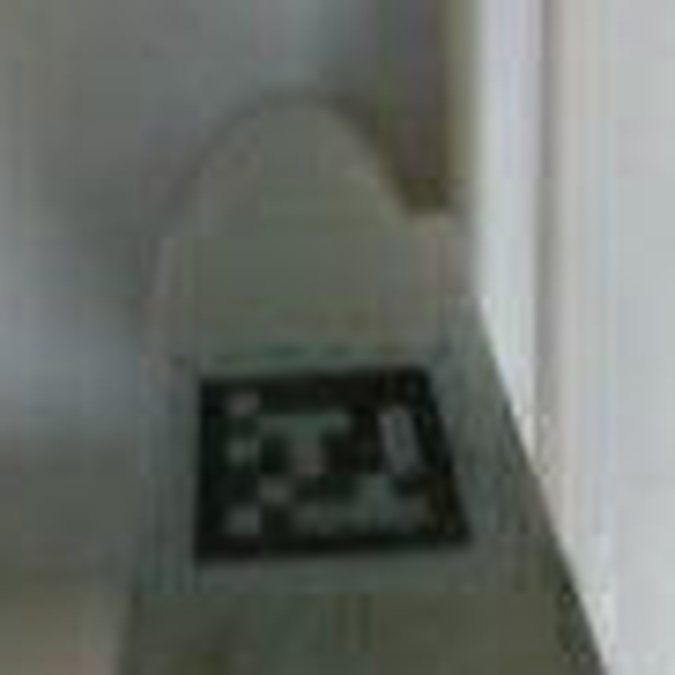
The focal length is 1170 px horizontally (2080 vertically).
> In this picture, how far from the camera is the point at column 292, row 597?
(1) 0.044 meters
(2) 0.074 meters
2
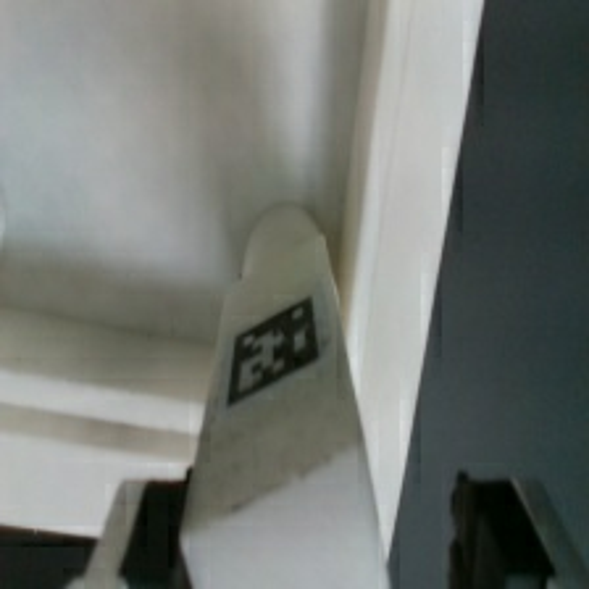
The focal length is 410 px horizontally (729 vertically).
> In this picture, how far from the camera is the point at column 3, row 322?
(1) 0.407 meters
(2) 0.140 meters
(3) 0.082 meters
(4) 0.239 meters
2
